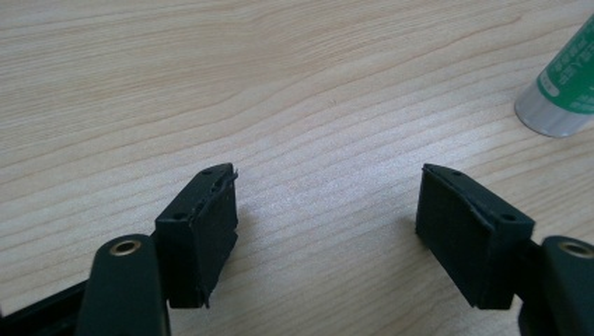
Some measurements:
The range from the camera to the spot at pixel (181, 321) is 9 centimeters.
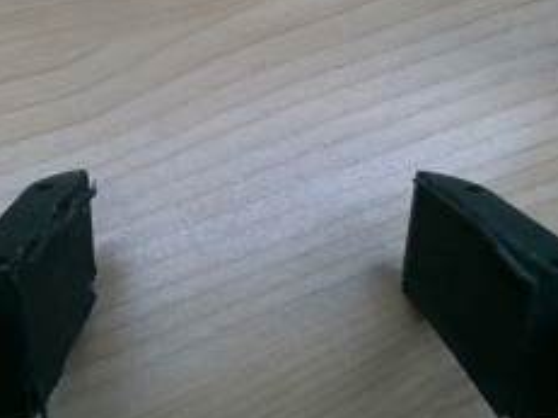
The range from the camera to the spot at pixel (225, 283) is 11 centimeters.
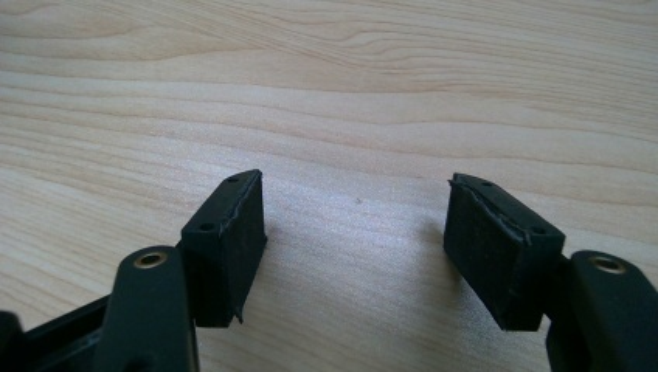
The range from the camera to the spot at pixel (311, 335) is 9 centimeters.
